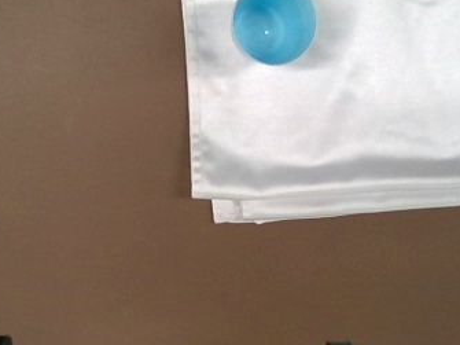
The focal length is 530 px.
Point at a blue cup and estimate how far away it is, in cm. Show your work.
Pixel: (273, 14)
Edge pixels: (232, 21), (316, 21)
Apparent size = 316 - 232 = 84 px
True size ≈ 7.4 cm
Depth = focal length · true size / apparent size = 530 · 7.4 / 84 = 46.7 cm
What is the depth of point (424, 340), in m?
0.61
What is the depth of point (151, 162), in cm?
57.8
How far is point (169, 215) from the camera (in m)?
0.59
